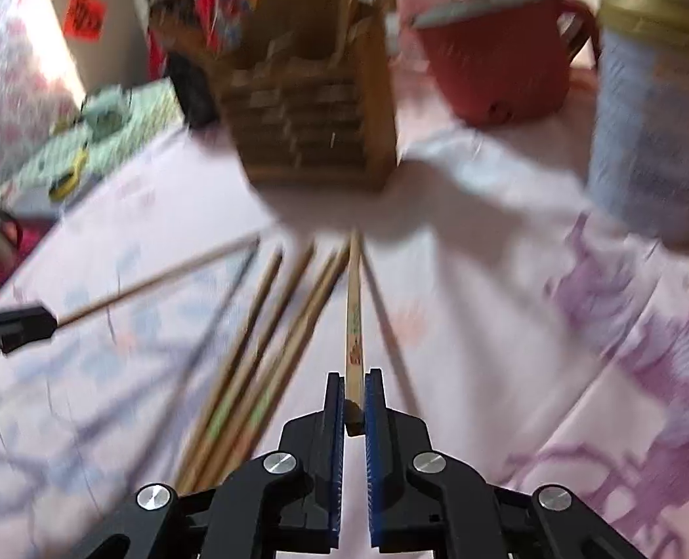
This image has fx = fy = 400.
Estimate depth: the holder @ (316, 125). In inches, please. 12.2 in
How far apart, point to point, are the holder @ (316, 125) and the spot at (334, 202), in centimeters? 6.8 cm
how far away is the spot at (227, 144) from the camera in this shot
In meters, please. 0.488 m
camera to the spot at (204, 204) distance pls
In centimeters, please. 38.6 cm
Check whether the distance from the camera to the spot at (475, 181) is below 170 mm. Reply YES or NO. NO
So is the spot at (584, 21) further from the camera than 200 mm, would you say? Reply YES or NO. YES
